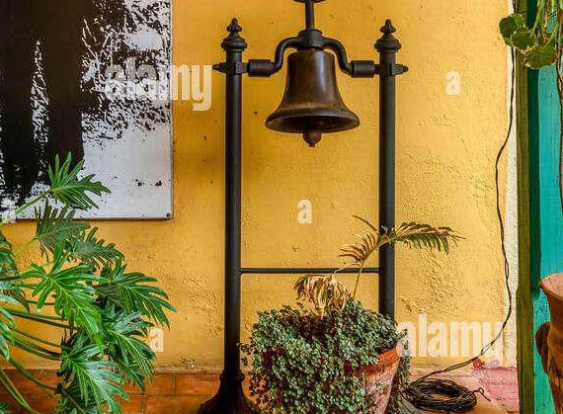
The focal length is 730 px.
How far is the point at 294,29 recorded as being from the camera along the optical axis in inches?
114

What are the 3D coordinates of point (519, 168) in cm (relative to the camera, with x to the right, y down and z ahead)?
(78, -14, 261)

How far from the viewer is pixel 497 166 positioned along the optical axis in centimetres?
310

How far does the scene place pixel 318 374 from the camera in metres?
2.14

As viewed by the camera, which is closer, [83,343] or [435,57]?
[83,343]

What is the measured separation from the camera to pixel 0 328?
1776 millimetres

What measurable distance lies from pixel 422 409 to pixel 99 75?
67.1 inches

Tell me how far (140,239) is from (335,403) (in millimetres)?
1111

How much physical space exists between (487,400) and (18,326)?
178 cm

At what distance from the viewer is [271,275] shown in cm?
303

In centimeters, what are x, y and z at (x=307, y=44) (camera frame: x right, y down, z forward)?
(8, -53, 238)

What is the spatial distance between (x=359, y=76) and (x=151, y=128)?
84 centimetres

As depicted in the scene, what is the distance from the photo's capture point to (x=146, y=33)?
2784 millimetres

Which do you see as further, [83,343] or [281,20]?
[281,20]

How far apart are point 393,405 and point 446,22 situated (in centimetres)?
148

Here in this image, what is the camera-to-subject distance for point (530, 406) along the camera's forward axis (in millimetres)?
2642

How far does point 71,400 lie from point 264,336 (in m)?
0.58

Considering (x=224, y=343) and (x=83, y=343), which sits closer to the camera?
(x=83, y=343)

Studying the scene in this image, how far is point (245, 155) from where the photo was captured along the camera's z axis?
2.92 metres

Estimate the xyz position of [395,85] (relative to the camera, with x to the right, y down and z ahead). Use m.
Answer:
(0.42, -0.46, 2.82)

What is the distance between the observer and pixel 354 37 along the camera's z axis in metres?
2.95
